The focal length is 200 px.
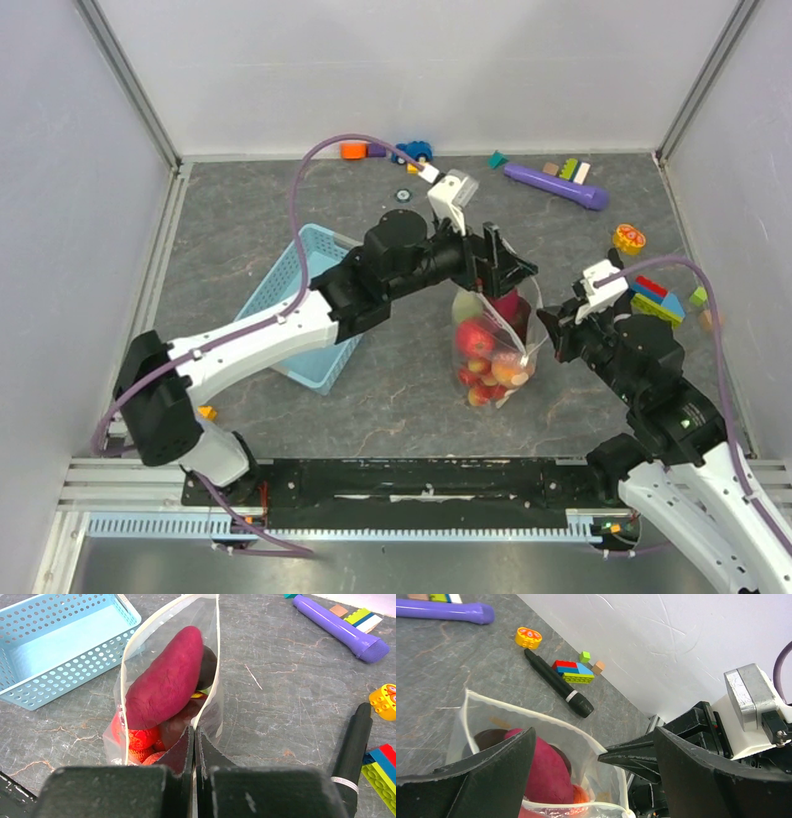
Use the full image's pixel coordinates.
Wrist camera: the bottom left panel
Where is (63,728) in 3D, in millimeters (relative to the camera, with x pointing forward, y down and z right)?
(388, 42, -259)

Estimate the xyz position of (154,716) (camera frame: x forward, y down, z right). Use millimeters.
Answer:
(185, 9, -39)

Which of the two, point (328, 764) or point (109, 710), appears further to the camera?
point (109, 710)

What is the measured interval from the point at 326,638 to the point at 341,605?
5.27 inches

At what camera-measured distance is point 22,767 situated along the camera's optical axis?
0.36 meters

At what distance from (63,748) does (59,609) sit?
32.3cm

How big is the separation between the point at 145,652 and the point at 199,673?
2.33 inches

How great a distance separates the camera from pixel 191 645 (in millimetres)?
205

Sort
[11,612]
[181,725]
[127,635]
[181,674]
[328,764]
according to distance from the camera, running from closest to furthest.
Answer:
[181,674] < [181,725] < [328,764] < [127,635] < [11,612]

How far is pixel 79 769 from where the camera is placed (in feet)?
0.11

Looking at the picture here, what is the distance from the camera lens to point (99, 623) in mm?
500

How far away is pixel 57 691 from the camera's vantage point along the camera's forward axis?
39.6 centimetres

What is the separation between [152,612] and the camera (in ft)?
1.70

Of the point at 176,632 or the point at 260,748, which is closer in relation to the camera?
the point at 176,632

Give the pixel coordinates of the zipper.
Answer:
(123, 687)

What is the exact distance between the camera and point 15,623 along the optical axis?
433 mm

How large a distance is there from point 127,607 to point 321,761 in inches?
18.39

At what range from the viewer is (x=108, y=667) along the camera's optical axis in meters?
0.43
